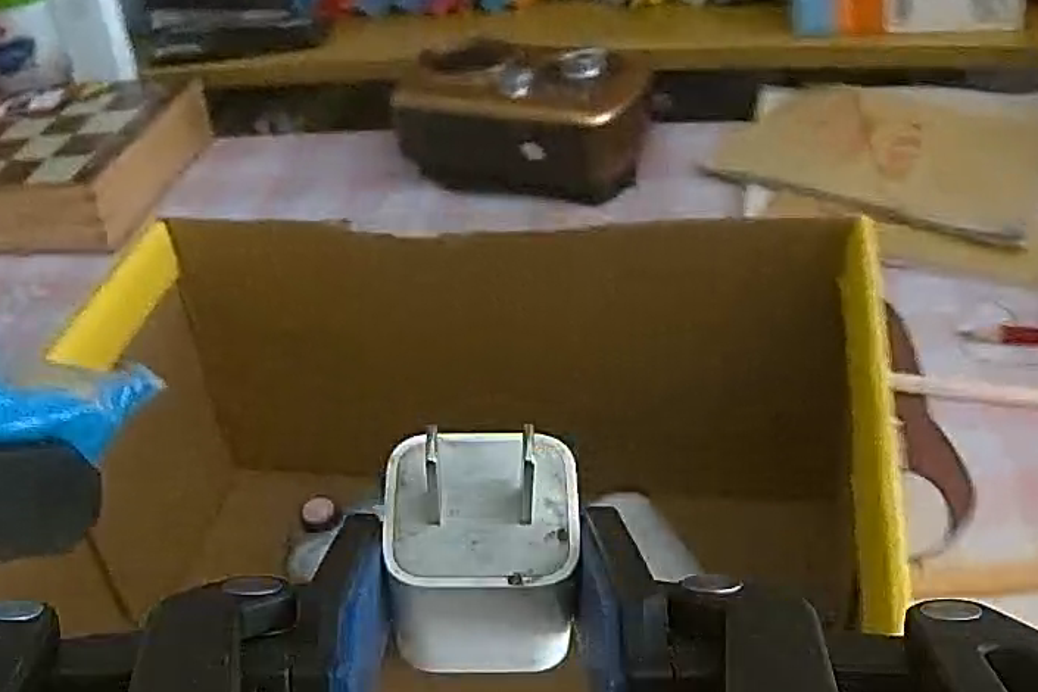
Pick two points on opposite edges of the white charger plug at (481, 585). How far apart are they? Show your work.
True span ≈ 3.1 cm
Endpoints: (481, 433), (481, 673)
Span in the image = 673 − 433 = 240 px
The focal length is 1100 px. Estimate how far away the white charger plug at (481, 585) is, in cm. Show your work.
Depth = focal length × true span ÷ span in the image = 1100 × 3.1 ÷ 240 = 14.2 cm
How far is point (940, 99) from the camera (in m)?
0.61
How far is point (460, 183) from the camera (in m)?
0.61
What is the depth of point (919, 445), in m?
0.40
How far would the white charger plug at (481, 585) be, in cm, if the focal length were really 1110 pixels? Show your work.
Depth = focal length × true span ÷ span in the image = 1110 × 3.1 ÷ 240 = 14.3 cm
